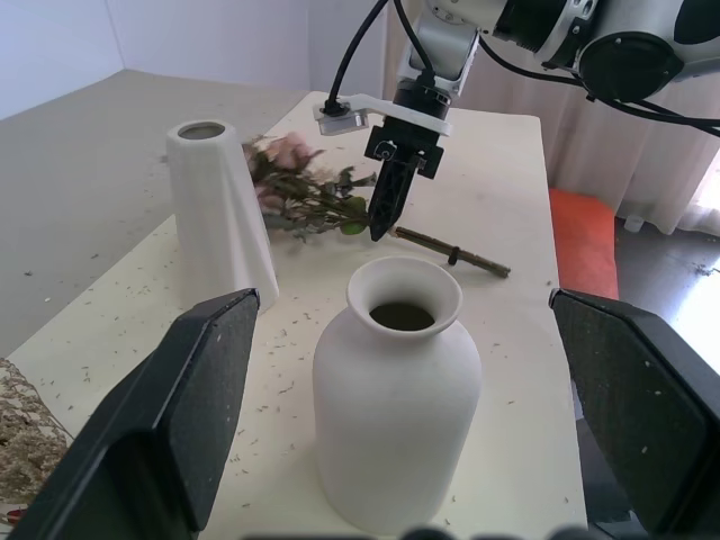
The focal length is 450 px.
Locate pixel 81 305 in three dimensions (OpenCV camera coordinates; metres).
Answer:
(-0.219, 0.026, 0.344)

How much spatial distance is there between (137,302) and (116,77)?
0.656 meters

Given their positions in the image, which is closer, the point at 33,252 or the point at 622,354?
the point at 622,354

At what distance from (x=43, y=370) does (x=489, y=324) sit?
0.318m

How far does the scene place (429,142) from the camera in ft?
1.166

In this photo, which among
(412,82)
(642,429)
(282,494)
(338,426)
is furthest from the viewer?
(412,82)

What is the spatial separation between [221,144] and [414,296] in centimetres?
15.6

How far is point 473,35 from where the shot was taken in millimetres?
337

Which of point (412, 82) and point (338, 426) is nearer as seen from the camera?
point (338, 426)

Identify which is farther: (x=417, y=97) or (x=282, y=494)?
(x=417, y=97)

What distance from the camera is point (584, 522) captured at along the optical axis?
0.226 m

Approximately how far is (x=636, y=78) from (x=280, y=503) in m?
0.351

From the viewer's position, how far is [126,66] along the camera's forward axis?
33.47 inches

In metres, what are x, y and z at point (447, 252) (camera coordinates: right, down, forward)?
(0.078, -0.018, 0.398)

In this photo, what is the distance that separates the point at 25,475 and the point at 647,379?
0.724ft

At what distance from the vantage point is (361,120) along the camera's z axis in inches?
14.36

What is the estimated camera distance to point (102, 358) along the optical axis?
304mm

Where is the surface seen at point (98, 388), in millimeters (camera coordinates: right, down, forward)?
(-171, 76, 285)

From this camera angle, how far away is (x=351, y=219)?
41.6 centimetres

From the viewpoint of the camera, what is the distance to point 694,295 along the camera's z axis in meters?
1.441

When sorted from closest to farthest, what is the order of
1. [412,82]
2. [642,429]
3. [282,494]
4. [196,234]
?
[642,429] < [282,494] < [196,234] < [412,82]

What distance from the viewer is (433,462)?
0.188m

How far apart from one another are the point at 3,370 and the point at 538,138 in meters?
0.635
